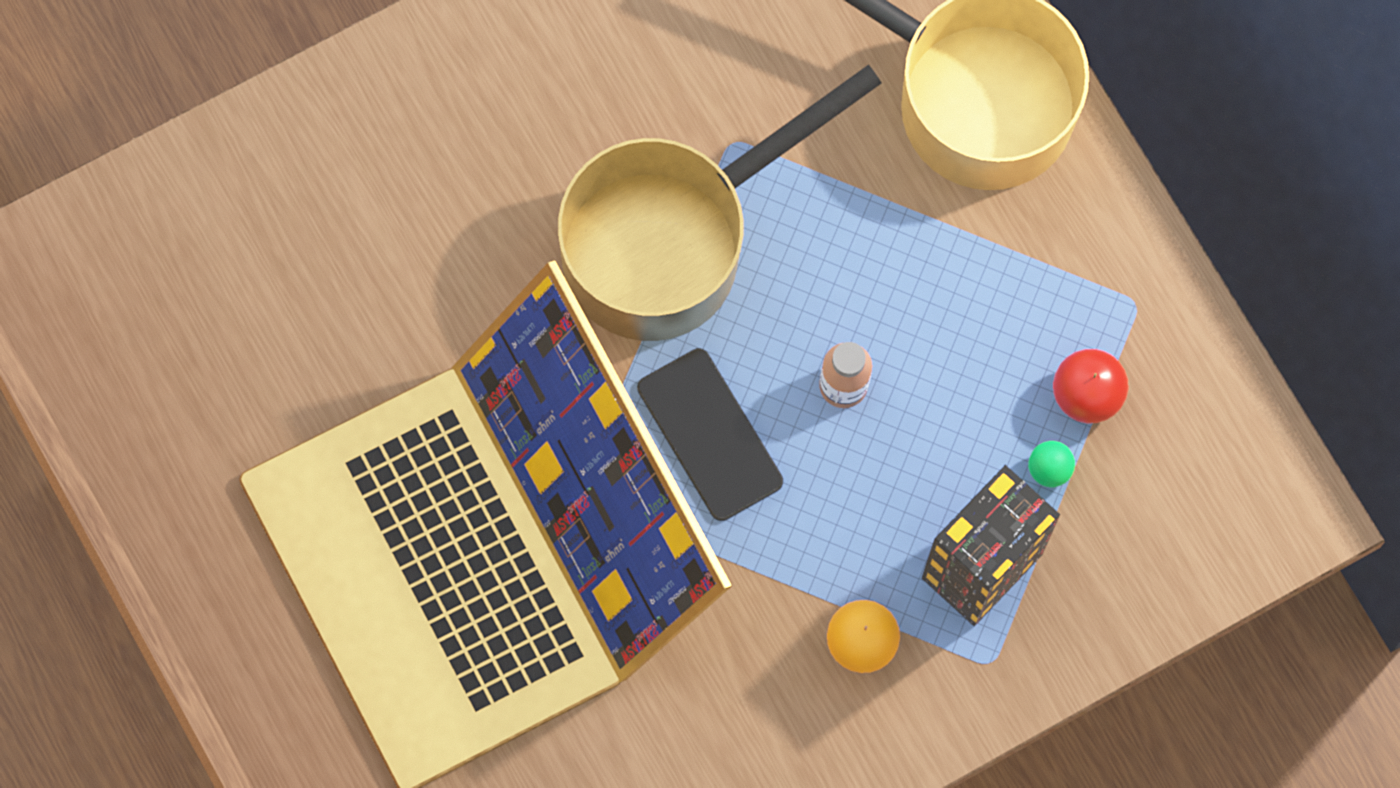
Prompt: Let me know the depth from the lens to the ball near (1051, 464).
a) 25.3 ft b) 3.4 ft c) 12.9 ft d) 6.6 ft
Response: c

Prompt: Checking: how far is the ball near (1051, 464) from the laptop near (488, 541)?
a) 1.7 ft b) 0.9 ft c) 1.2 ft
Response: a

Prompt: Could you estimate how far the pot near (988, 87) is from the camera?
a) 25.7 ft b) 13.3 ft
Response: b

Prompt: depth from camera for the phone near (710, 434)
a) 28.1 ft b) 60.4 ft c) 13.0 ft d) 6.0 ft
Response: c

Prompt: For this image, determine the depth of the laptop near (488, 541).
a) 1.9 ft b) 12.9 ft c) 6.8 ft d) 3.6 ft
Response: b

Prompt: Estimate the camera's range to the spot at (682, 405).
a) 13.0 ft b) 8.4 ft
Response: a

